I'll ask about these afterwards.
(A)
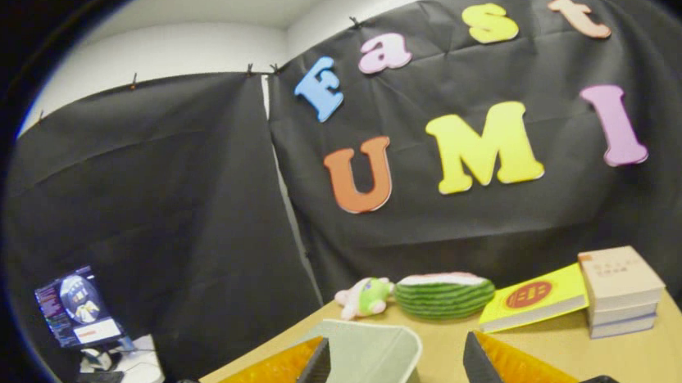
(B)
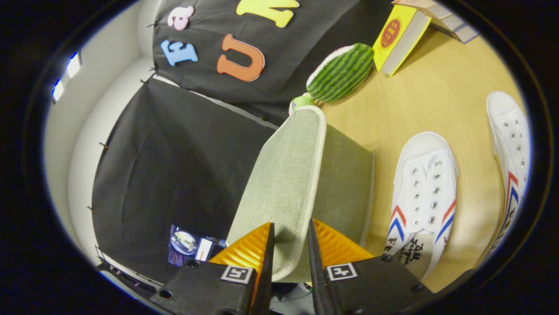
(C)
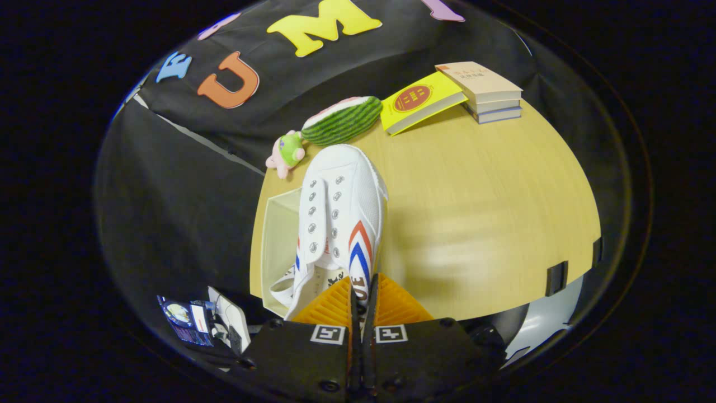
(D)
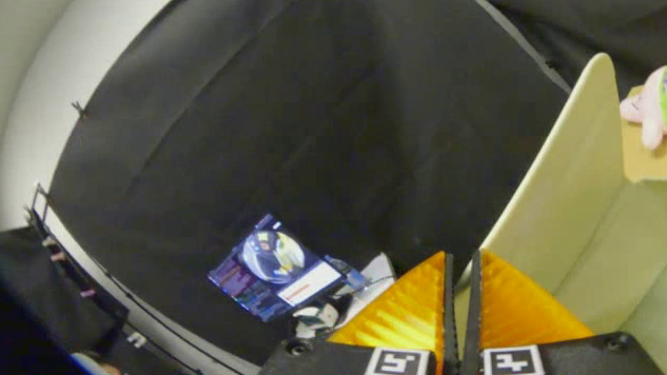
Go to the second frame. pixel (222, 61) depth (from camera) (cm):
81
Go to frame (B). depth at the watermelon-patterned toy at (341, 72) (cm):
40
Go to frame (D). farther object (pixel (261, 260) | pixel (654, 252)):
pixel (261, 260)
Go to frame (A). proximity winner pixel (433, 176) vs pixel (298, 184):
pixel (433, 176)
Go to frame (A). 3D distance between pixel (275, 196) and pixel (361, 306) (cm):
79
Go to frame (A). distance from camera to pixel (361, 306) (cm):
75
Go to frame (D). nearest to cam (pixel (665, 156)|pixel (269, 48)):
pixel (665, 156)
